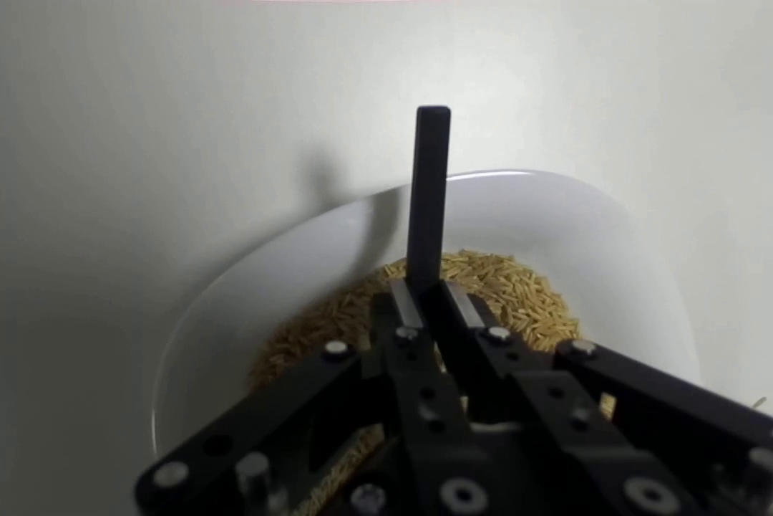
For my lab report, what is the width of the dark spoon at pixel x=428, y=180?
The dark spoon at pixel x=428, y=180 is roughly 10 mm across.
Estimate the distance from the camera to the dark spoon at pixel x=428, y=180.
Looking through the camera, the dark spoon at pixel x=428, y=180 is about 155 mm away.
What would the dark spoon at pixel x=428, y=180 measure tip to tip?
The estimated length of the dark spoon at pixel x=428, y=180 is 57 mm.
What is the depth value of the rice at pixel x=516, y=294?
From the lens, the rice at pixel x=516, y=294 is about 217 mm away.
